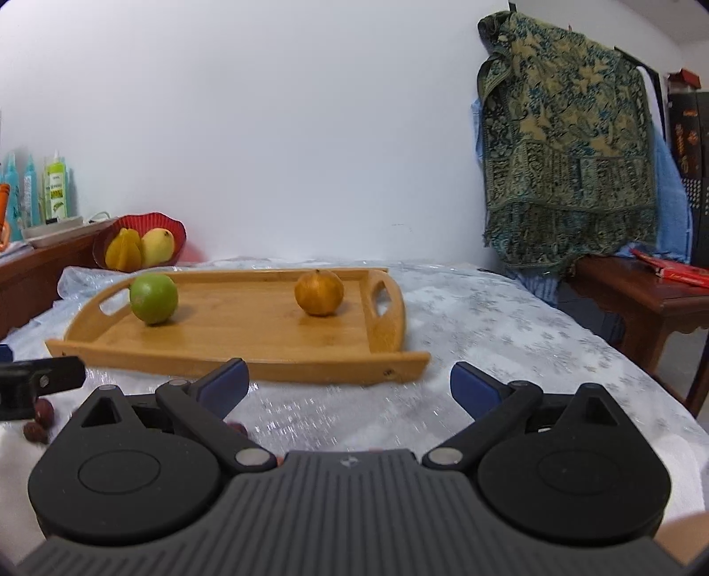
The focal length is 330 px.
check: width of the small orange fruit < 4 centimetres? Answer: nope
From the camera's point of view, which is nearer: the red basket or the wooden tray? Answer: the wooden tray
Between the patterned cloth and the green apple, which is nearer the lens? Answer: the green apple
